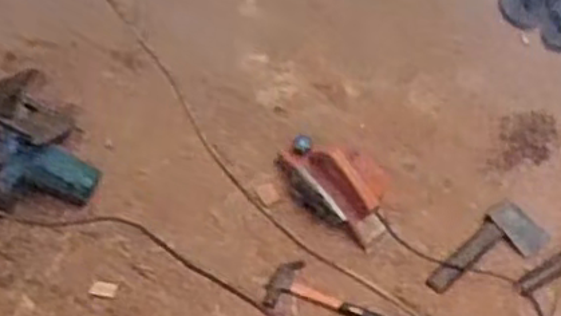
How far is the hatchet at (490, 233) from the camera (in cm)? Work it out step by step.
Opposite edges: (515, 204), (437, 292)
Actual size ≈ 22.4 cm
Size in the image = √((515 - 437)² + (292 - 204)²) = 118 px
Focal length ≈ 820 px
Distance from the camera = focal length × actual size / size in the image = 820 × 22.4 / 118 = 155.7 cm
